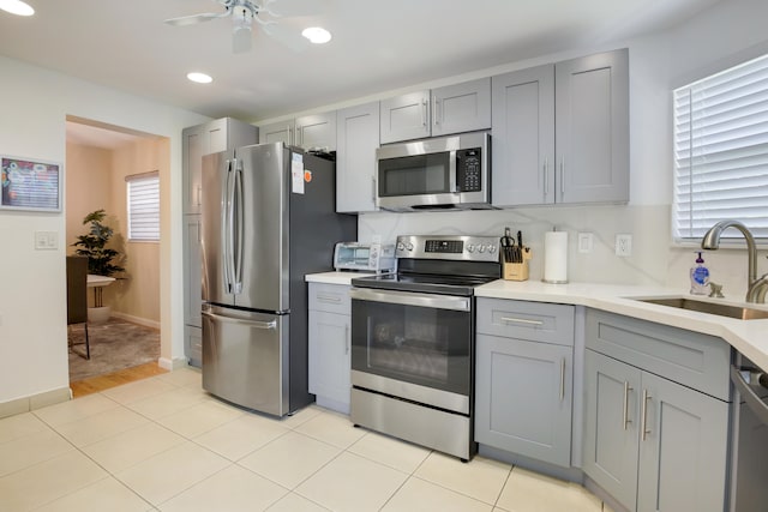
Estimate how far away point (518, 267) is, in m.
2.289
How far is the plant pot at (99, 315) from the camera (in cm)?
510.9
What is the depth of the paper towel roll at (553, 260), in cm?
218.6
